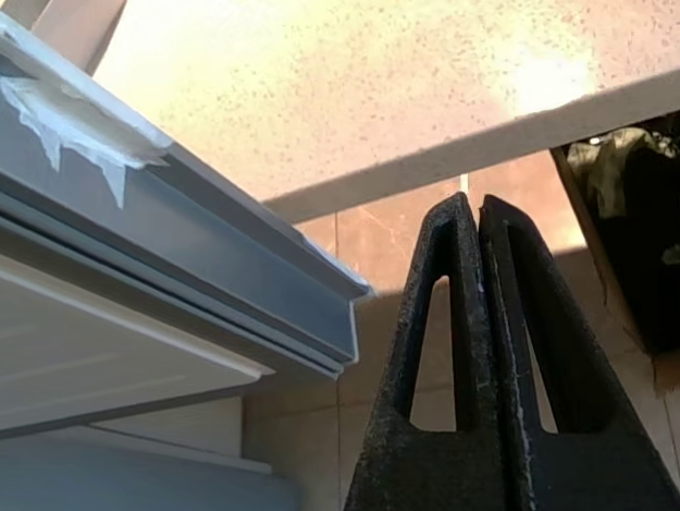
What's the range from the camera to the white counter at <415, 85>? [centimetres] Roughly is fine. around 46 centimetres
Of the surface at <219, 24> and the surface at <607, 202>, which is a longer way from the camera? the surface at <607, 202>
Range to the surface at <59, 246>? [centimetres] Roughly is fine. around 29 centimetres
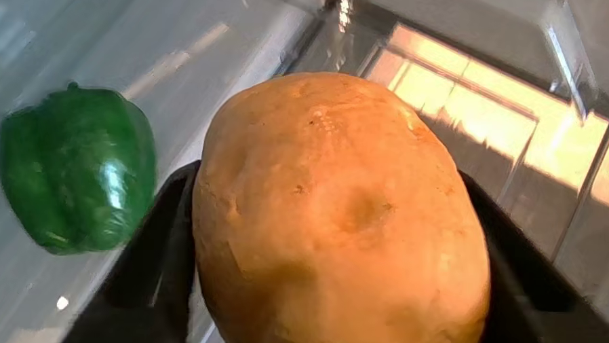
What's the range from the camera to the surface at <70, 195>? [centimetres] Roughly is fine. around 21 centimetres
Range to the surface at <78, 204>? [centimetres] Roughly is fine. around 21 centimetres
